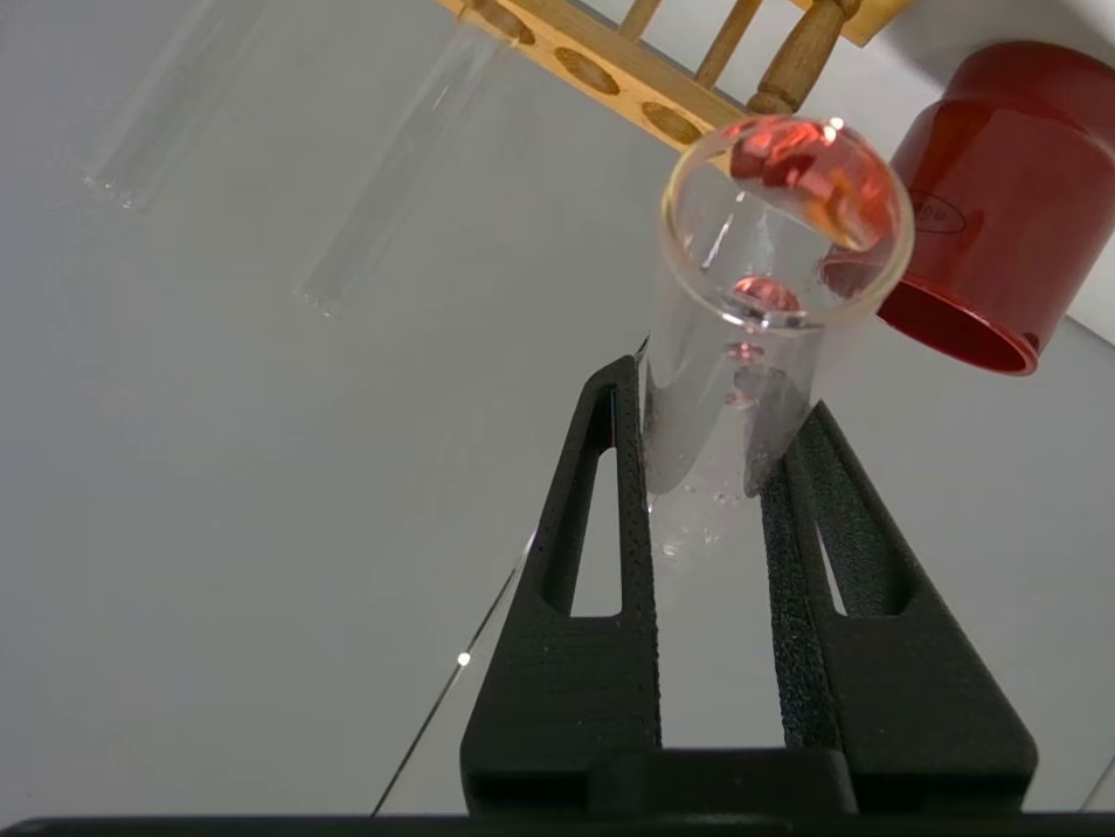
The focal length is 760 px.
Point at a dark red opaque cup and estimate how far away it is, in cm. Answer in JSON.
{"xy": [1018, 157], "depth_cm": 23.7}
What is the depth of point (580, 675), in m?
0.08
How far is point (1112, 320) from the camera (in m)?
0.44
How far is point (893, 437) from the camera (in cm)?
47.3
